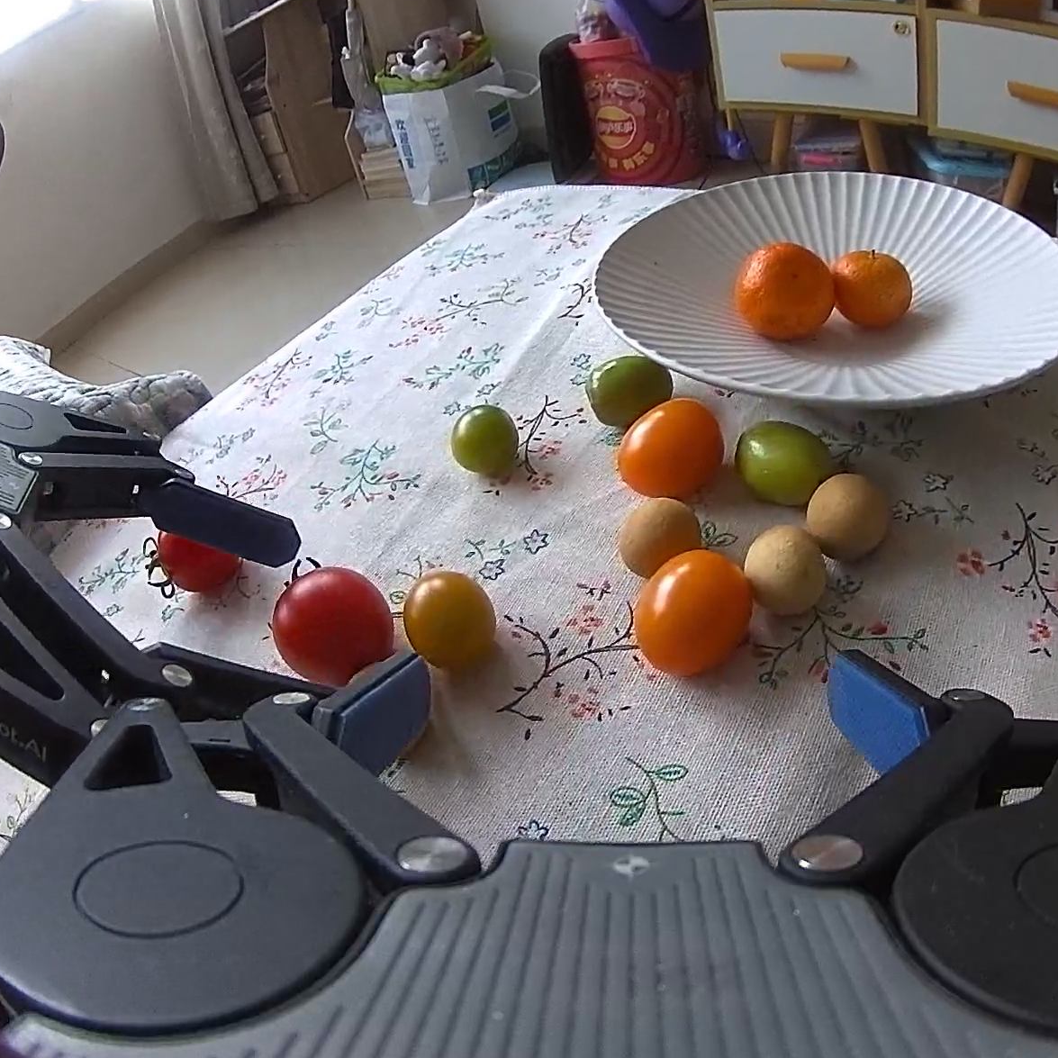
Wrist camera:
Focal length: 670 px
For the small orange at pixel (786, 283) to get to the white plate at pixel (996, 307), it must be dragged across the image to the right.
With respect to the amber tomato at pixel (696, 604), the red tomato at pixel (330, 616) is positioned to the left in the frame.
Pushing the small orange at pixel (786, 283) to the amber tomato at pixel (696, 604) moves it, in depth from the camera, closer
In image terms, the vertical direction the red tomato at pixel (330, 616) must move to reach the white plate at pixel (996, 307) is up.
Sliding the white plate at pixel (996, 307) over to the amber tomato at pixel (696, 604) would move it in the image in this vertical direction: down.
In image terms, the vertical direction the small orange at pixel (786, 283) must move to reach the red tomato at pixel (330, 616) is down.
